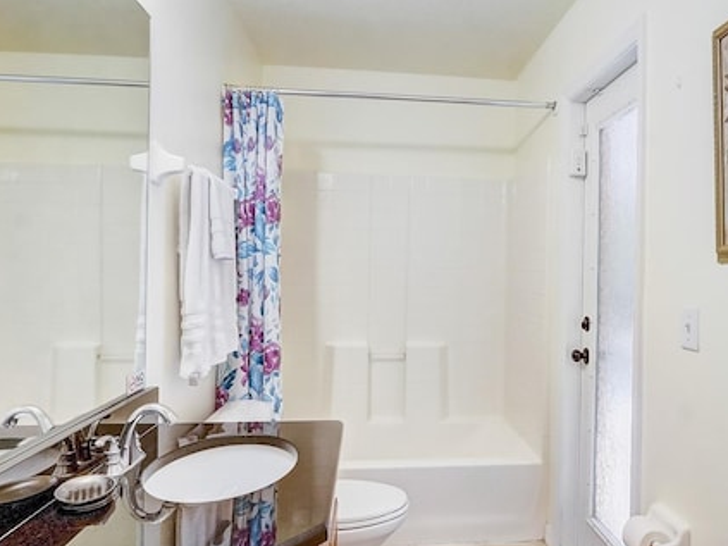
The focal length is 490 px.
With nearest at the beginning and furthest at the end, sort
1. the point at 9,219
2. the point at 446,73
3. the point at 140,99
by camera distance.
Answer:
the point at 9,219 < the point at 140,99 < the point at 446,73

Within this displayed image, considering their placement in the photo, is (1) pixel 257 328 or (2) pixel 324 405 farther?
(2) pixel 324 405

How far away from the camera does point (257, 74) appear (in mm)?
2804

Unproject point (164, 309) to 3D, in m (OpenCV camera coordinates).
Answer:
(-0.61, 0.11, 1.64)

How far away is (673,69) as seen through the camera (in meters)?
1.25

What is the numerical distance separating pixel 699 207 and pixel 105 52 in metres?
1.54

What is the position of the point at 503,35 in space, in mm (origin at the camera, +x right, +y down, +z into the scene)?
(695, -1174, 2313)

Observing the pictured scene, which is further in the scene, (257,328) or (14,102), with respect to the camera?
(257,328)

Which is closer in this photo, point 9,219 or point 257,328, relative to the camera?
point 9,219

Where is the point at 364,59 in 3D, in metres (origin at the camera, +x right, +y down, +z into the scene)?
(0.02, -1.19, 2.74)

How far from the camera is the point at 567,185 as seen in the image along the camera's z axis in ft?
6.71

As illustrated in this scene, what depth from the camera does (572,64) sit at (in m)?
1.99

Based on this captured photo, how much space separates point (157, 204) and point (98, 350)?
51cm

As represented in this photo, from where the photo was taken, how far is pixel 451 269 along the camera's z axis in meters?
2.97

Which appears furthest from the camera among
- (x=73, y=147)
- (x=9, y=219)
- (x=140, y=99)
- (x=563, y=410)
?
(x=563, y=410)

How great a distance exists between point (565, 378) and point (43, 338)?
1.83 metres

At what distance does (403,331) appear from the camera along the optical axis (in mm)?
2964

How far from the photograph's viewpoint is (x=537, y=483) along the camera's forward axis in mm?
2230

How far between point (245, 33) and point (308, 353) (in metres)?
1.75

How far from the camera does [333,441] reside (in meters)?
1.35

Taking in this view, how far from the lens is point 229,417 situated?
196 centimetres

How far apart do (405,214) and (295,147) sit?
760 mm

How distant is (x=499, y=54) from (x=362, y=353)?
1856mm
